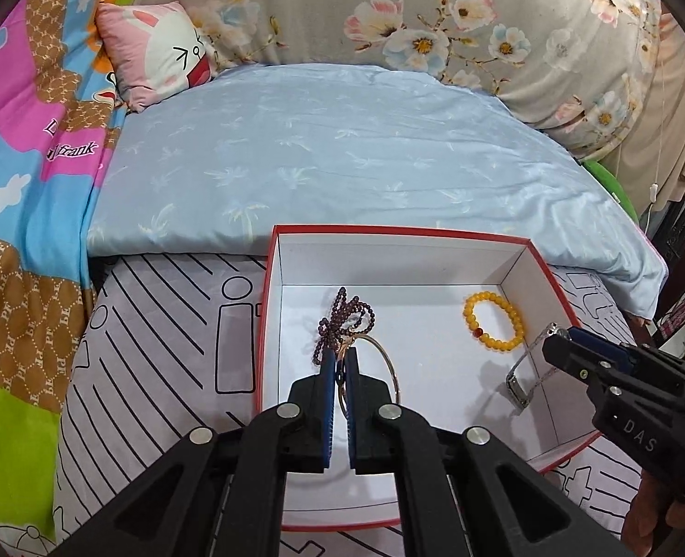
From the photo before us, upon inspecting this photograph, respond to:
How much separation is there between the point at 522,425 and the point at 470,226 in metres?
0.20

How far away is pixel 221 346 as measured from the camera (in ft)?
0.64

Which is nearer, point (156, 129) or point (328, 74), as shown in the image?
point (156, 129)

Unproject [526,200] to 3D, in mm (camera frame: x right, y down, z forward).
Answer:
(268, -114, 340)

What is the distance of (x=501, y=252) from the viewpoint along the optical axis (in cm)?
23.1

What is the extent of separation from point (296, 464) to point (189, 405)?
14.3cm

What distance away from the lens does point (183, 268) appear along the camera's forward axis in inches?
9.24

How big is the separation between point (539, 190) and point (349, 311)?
1.351ft

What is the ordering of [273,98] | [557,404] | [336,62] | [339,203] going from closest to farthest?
1. [557,404]
2. [339,203]
3. [273,98]
4. [336,62]

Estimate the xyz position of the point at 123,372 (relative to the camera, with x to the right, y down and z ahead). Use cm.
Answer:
(-17.0, 7.3, 16.2)

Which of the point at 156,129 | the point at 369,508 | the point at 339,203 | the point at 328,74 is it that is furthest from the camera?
the point at 328,74

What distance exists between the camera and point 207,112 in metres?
0.42

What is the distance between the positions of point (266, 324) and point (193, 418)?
91 mm

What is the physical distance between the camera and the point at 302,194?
10.57 inches

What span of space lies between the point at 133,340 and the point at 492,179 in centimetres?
47.7

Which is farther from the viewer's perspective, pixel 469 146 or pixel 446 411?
pixel 469 146

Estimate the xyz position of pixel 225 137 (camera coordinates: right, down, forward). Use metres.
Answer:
(-0.164, -0.199, 0.342)

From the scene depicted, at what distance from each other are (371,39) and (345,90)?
12.37 inches

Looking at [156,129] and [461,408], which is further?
[156,129]

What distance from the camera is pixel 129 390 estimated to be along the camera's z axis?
155 millimetres

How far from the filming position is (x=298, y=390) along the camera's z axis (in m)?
0.09

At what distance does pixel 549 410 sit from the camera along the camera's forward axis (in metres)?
0.18

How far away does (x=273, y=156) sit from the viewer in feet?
1.03
